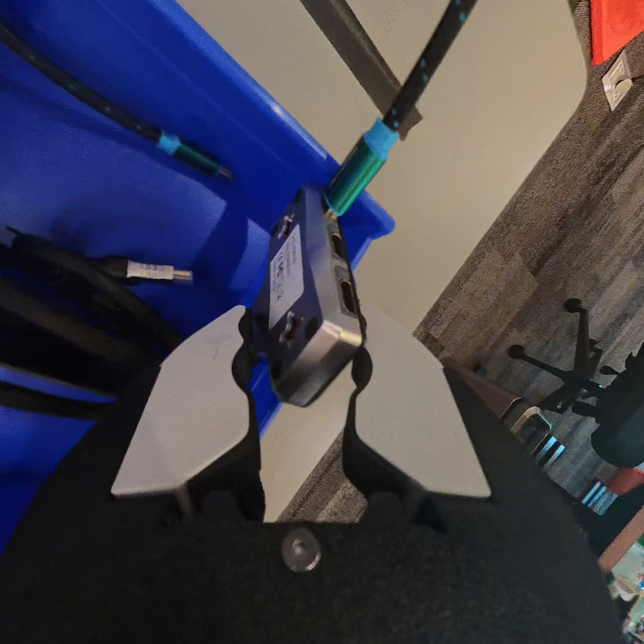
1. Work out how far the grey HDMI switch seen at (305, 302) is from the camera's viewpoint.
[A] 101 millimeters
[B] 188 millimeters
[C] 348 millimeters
[A]
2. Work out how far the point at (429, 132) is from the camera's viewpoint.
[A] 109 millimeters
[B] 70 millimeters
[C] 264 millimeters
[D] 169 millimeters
[C]
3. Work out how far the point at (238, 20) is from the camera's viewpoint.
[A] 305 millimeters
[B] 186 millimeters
[B]
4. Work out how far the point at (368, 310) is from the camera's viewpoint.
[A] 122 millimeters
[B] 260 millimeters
[A]
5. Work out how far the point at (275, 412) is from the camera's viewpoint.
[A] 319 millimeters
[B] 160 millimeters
[B]
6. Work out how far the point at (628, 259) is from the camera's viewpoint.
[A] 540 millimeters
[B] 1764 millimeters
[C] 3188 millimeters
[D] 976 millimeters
[B]
